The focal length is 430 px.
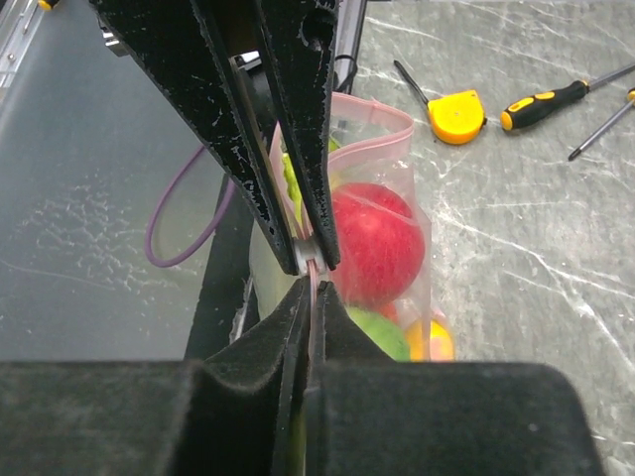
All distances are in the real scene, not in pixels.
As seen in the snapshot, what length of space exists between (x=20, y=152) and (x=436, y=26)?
58.1 cm

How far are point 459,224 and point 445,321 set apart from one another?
10.5 centimetres

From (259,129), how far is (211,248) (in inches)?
15.27

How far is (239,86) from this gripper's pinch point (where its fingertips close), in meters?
0.074

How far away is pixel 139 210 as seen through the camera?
0.525 m

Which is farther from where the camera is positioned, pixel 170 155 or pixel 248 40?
pixel 170 155

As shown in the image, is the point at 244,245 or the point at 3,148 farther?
the point at 3,148

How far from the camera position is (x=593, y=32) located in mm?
503

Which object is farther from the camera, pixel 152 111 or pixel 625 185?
pixel 152 111

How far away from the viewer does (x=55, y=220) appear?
543 millimetres

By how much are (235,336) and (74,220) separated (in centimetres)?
26.4

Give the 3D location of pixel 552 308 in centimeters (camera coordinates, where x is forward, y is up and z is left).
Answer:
(40.7, -6.9, -22.7)

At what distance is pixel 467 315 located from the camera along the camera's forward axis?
1.374 ft

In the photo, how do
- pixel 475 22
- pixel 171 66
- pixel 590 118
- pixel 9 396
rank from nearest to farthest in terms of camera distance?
1. pixel 9 396
2. pixel 171 66
3. pixel 590 118
4. pixel 475 22

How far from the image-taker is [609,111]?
0.464 meters

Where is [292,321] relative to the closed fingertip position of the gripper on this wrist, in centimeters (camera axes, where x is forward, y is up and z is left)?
(-4.6, -0.2, 0.5)

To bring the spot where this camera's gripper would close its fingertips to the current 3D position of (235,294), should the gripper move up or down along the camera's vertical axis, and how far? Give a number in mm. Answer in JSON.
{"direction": "down", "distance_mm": 42}

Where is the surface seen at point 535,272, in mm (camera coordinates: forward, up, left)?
(421, -34, -217)

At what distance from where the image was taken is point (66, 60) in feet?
2.095

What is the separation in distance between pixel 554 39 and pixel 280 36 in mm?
546

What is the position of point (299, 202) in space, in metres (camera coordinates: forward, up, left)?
(0.137, 0.011, 0.006)

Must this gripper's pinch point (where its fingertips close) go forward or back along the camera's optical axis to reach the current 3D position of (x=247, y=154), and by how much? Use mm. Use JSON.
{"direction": "back", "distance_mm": 36}

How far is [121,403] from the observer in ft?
0.106

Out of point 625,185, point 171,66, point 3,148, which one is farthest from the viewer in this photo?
point 3,148

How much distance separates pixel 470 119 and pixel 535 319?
0.222 meters

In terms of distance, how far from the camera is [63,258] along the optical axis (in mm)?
522

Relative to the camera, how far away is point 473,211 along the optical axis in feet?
1.488
